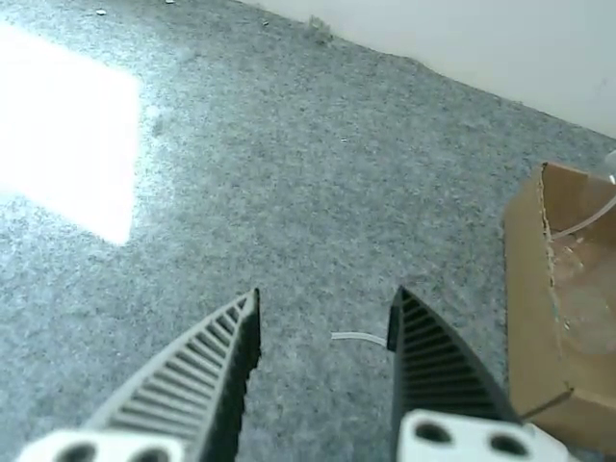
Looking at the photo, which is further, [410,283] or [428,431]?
[410,283]

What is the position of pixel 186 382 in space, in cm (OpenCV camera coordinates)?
(-2.5, 3.1, 9.0)

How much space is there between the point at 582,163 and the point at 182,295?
1.302 feet

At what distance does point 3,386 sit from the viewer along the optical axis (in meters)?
0.245

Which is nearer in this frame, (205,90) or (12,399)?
(12,399)

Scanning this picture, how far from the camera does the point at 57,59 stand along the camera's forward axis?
41.9 cm

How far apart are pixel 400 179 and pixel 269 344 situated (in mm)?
191

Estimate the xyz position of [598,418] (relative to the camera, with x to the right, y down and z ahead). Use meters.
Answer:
(0.155, 0.099, 0.233)

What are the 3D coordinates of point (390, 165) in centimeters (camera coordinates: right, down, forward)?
(7.3, -6.2, 39.2)

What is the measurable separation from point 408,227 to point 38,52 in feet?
1.280

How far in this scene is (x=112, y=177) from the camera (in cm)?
34.3

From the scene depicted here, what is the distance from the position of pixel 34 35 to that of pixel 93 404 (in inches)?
15.16

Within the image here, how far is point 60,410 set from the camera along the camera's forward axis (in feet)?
0.792

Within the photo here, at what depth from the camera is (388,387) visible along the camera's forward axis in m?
0.272

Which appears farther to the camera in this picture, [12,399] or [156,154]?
[156,154]

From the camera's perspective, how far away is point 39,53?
0.422m

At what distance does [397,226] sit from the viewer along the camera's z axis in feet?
1.160

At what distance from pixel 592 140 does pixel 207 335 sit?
49.1 cm

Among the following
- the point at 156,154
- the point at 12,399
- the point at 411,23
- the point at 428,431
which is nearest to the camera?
the point at 428,431

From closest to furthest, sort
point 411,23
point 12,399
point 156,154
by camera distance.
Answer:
point 12,399 → point 156,154 → point 411,23

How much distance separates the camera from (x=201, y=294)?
293 millimetres

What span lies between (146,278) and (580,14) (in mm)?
478

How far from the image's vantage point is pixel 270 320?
28.9 cm
